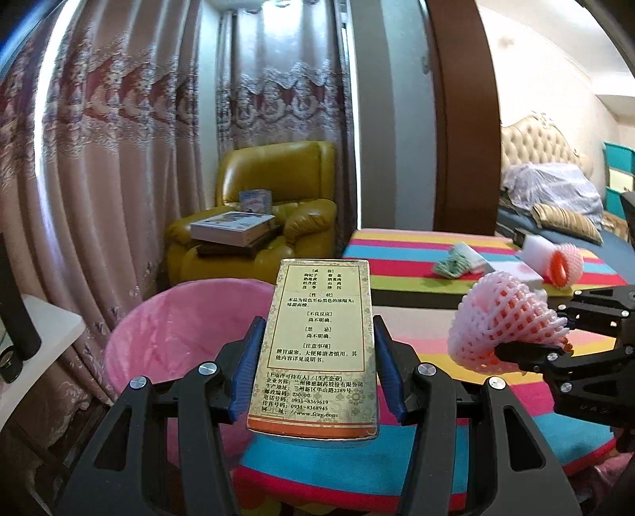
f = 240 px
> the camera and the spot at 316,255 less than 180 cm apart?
Yes
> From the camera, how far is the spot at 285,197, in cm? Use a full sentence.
From the lens, the spot at 285,197 is about 154.0 cm away.
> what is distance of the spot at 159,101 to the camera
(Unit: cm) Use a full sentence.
The spot at 159,101 has a depth from the camera of 95.0 cm.
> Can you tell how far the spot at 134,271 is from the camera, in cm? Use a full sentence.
The spot at 134,271 has a depth from the camera of 92.3 cm.
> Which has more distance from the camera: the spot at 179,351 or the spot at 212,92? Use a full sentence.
Looking at the spot at 212,92 and the spot at 179,351, the one further back is the spot at 212,92.
